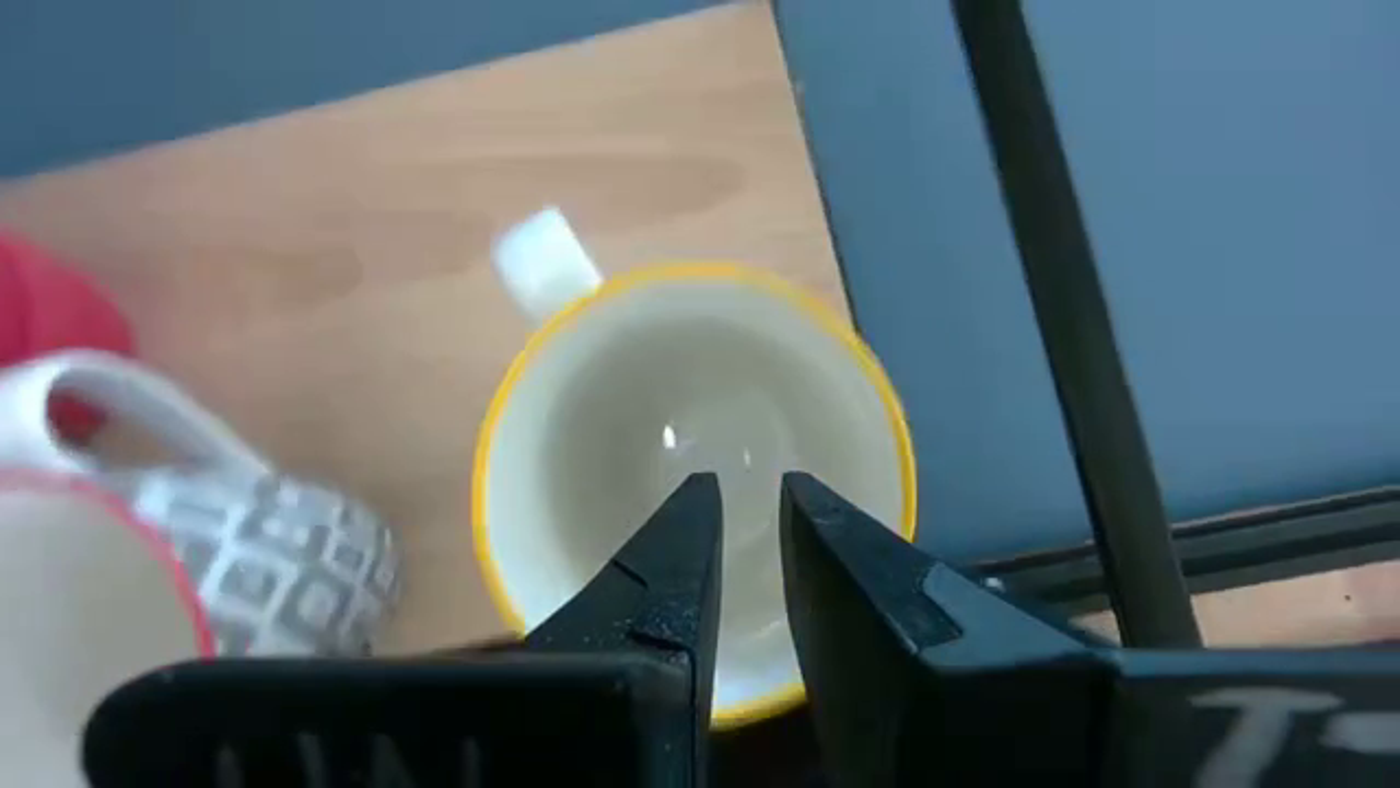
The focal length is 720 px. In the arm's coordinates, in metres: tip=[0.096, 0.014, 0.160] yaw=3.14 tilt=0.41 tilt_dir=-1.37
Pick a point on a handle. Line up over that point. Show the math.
Handle: pixel (547, 270)
Where the gripper would land: (762, 458)
Gap right in the image ≈ -0.073 m
Gap up in the image ≈ 0.066 m
Image right, in the arm's axes = (cos(yaw), sin(yaw)) = (cos(3.14), sin(3.14)) = (-1.000, 0.002)
Image up, in the arm's axes = (-sin(yaw), cos(yaw)) = (-0.002, -1.000)
Move = gap right * image right + gap up * image up = -0.073 * (-1.000, 0.002) + 0.066 * (-0.002, -1.000) = (0.073, -0.066) m
New position = tip + move = (0.096, 0.014) + (0.073, -0.066) = (0.169, -0.052) m
Length of the move = sqrt(0.073^2 + (-0.066)^2) = 0.098 m
Lined up already (within 0.02 m)? 0.098 >= 0.02, so no
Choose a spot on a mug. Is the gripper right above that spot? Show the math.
Mug: pixel (285, 548)
Where the gripper would land: (762, 458)
Gap right in the image ≈ -0.125 m
Gap up in the image ≈ -0.019 m
Image right, in the arm's axes = (cos(yaw), sin(yaw)) = (cos(3.14), sin(3.14)) = (-1.000, 0.002)
Image up, in the arm's axes = (-sin(yaw), cos(yaw)) = (-0.002, -1.000)
Move = gap right * image right + gap up * image up = -0.125 * (-1.000, 0.002) + (-0.019) * (-0.002, -1.000) = (0.125, 0.019) m
New position = tip + move = (0.096, 0.014) + (0.125, 0.019) = (0.221, 0.033) m
Length of the move = sqrt(0.125^2 + 0.019^2) = 0.126 m
Lined up (within 0.02 m)? 0.126 >= 0.02, so no
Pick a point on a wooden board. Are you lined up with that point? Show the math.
Wooden board: pixel (278, 237)
Where the gripper would land: (762, 458)
Gap right in the image ≈ -0.166 m
Gap up in the image ≈ 0.078 m
Image right, in the arm's axes = (cos(yaw), sin(yaw)) = (cos(3.14), sin(3.14)) = (-1.000, 0.002)
Image up, in the arm's axes = (-sin(yaw), cos(yaw)) = (-0.002, -1.000)
Move = gap right * image right + gap up * image up = -0.166 * (-1.000, 0.002) + 0.078 * (-0.002, -1.000) = (0.166, -0.078) m
New position = tip + move = (0.096, 0.014) + (0.166, -0.078) = (0.262, -0.064) m
Length of the move = sqrt(0.166^2 + (-0.078)^2) = 0.183 m
Lined up (within 0.02 m)? 0.183 >= 0.02, so no
